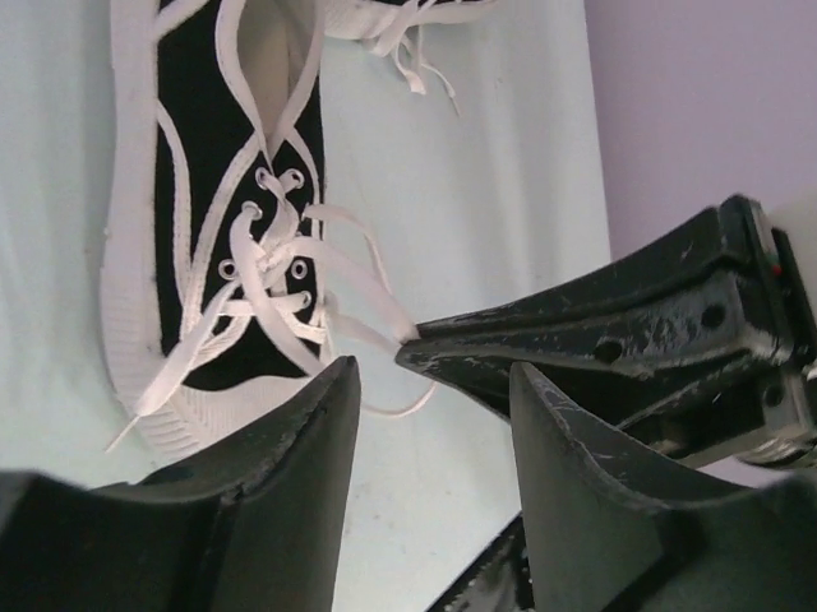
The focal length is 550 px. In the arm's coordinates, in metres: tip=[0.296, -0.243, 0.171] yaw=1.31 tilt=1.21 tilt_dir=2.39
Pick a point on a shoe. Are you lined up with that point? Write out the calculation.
Shoe: pixel (220, 311)
Spot straight below the gripper: (200, 367)
Offset right in the image ≈ 0.005 m
Offset up in the image ≈ 0.023 m
Image right, in the arm's axes = (cos(yaw), sin(yaw)) = (cos(1.31), sin(1.31)) = (0.258, 0.966)
Image up, in the arm's axes = (-sin(yaw), cos(yaw)) = (-0.966, 0.258)
Move = offset right × image right + offset up × image up = 0.005 × (0.258, 0.966) + 0.023 × (-0.966, 0.258) = (-0.021, 0.011) m
New position = tip + move = (0.296, -0.243) + (-0.021, 0.011) = (0.275, -0.232) m
Length of the move = √((-0.021)² + 0.011²) = 0.024 m
Lined up (within 0.02 m)? 0.024 ≥ 0.02, so no
